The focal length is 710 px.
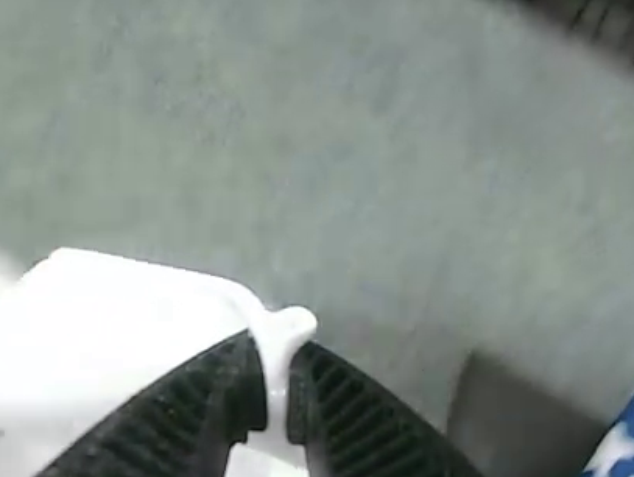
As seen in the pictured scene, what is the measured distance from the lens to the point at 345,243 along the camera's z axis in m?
0.319

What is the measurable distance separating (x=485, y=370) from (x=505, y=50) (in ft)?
0.539

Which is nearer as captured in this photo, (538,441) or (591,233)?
(538,441)

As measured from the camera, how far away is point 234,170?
320mm

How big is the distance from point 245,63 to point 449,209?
0.387 feet

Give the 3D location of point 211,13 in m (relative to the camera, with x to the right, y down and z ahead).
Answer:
(-0.051, -0.107, 0.338)

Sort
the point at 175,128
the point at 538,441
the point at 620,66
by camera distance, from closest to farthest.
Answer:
1. the point at 538,441
2. the point at 175,128
3. the point at 620,66

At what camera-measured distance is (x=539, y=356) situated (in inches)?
12.50

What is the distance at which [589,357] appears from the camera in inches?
12.63

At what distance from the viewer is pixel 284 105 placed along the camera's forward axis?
13.05 inches

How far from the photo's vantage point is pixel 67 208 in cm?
30.5

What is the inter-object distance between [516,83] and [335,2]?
0.321ft

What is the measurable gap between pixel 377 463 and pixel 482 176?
0.259 meters

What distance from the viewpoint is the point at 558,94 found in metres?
0.353

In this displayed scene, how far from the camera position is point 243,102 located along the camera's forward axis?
1.080 feet

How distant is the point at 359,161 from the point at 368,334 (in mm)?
80

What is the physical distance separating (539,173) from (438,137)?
0.052 metres

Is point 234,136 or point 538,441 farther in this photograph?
point 234,136

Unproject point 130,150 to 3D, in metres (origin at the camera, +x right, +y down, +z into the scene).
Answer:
(-0.083, -0.039, 0.316)

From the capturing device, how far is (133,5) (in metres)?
0.334

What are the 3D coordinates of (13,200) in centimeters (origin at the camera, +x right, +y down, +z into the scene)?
(-13.0, -1.6, 30.3)

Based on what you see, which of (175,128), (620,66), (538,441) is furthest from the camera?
(620,66)

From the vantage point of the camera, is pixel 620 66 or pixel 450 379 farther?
pixel 620 66
